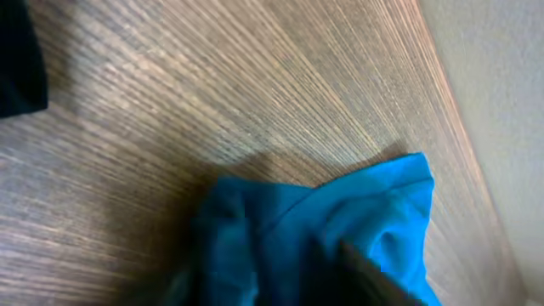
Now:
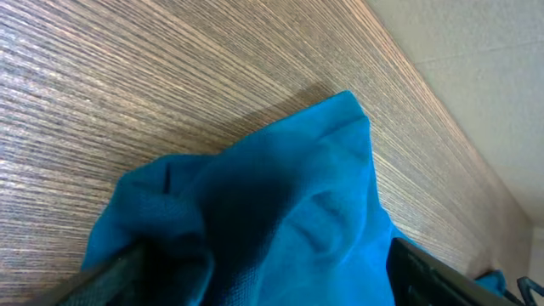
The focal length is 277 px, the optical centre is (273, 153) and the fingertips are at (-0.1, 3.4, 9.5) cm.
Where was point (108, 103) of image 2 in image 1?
[261, 138]
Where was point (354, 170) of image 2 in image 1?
[415, 222]
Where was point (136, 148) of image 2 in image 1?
[268, 177]
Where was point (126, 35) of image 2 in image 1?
[285, 84]
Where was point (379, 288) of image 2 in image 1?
out of view
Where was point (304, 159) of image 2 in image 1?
[377, 205]
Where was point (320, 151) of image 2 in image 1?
[389, 200]
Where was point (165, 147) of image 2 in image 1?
[286, 179]
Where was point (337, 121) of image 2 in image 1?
[408, 178]
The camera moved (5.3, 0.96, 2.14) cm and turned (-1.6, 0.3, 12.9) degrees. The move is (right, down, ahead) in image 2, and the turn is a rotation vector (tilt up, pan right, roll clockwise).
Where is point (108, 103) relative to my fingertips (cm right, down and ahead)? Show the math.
Match in image 1: (261, 138)
Lens distortion: small
With the camera's turn undone = (261, 138) rotated by (1.6, -0.3, -12.9) degrees = (256, 134)
Parallax in x = 256 - 108 = 148 px
Pixels from centre = 256 - 273 = -17 px
Depth = (focal length * move right - pixels from centre * move ahead) / parallax = (277 * 5.3 - (-17) * 2.14) / 148 = (1468.1 - (-36.38)) / 148 = 1504.48 / 148 = 10.2 cm
Right of the camera = (x - centre x) * depth / focal length = (108 - 273) * 10.2 / 277 = -6.1 cm
Down from the camera = (y - centre y) * depth / focal length = (103 - 153) * 10.2 / 277 = -1.8 cm
Offset = (right, down, depth) - fingertips = (-6.1, -1.8, 10.2) - (-0.1, 3.4, 9.5) = (-6.0, -5.2, 0.7) cm
Between the fingers? no
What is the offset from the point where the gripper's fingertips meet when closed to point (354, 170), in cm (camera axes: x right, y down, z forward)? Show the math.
Match in image 1: (415, 222)
Lens distortion: small
With the camera's turn undone = (415, 222) rotated by (1.6, -0.3, -12.9) degrees = (423, 181)
Parallax in x = 423 - 354 = 69 px
Pixels from centre = 423 - 273 = 150 px
Depth = (focal length * move right - pixels from centre * move ahead) / parallax = (277 * 5.3 - 150 * 2.14) / 69 = (1468.1 - 321) / 69 = 1147.1 / 69 = 16.6 cm
Right of the camera = (x - centre x) * depth / focal length = (354 - 273) * 16.6 / 277 = 4.9 cm
Down from the camera = (y - centre y) * depth / focal length = (170 - 153) * 16.6 / 277 = 1.0 cm
Offset = (right, down, depth) - fingertips = (4.9, 1.0, 16.6) - (-0.1, 3.4, 9.5) = (5.0, -2.4, 7.1) cm
Between the fingers? no
